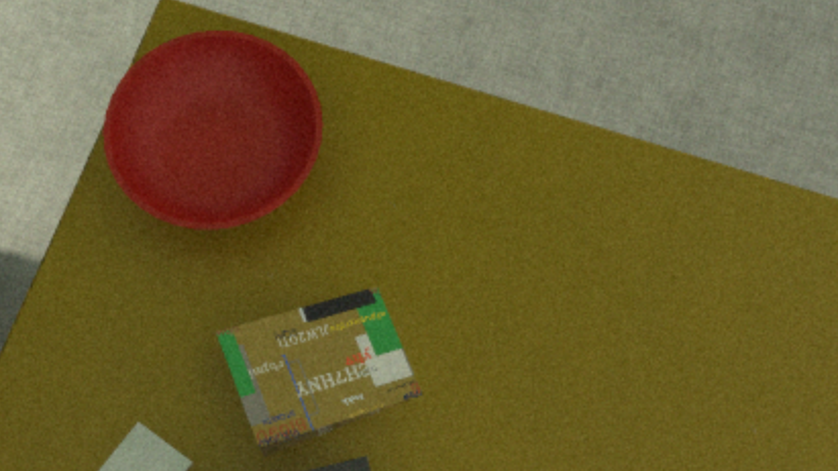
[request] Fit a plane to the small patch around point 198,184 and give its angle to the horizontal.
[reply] 2°.
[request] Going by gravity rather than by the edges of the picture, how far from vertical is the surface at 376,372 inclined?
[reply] 74°.
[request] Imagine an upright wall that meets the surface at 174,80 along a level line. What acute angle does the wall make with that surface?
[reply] 46°.
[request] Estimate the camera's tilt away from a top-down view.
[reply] 21°.
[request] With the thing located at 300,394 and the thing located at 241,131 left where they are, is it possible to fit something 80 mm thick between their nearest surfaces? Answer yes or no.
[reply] No.
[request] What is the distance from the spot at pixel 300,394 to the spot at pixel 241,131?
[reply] 131 mm.
